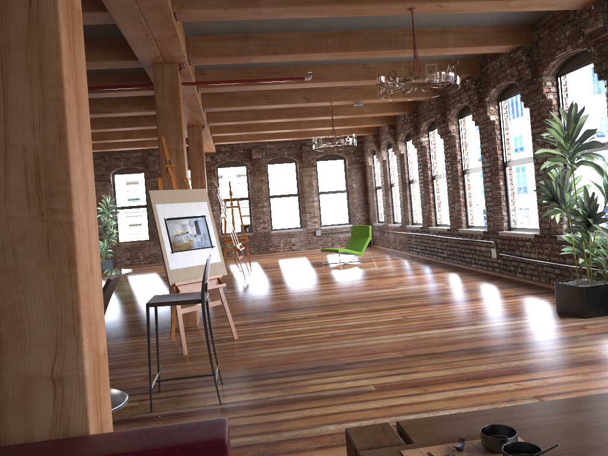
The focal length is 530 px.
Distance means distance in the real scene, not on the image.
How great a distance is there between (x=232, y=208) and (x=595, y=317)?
383 inches

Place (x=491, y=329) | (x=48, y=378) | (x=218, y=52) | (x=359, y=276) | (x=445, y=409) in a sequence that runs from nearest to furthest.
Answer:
(x=48, y=378)
(x=445, y=409)
(x=491, y=329)
(x=218, y=52)
(x=359, y=276)

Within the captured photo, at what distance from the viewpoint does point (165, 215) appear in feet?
17.0

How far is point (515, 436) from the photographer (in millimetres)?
1444

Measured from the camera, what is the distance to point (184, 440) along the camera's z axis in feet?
5.21

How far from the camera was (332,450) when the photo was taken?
274 centimetres

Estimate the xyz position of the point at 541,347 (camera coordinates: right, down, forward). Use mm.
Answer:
(1920, 1160, 4257)

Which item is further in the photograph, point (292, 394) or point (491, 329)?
point (491, 329)

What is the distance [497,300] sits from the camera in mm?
6276

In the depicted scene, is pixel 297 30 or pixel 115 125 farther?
pixel 115 125

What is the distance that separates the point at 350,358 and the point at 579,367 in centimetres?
169

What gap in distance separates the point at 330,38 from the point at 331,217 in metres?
9.82

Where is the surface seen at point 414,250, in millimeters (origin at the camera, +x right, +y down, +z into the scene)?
(2507, 1074, 11974)

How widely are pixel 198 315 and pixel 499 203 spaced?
4.81m

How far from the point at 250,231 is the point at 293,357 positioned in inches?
438

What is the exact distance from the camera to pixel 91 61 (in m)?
6.00

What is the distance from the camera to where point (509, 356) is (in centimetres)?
408

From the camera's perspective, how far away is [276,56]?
20.7 feet

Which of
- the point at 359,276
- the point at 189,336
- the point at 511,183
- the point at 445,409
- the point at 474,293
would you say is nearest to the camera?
the point at 445,409

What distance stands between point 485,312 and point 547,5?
10.6 feet

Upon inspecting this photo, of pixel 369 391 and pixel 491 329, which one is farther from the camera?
pixel 491 329

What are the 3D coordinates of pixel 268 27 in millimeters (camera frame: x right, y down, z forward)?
(-414, -2037, 6064)

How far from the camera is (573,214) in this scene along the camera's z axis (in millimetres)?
5070
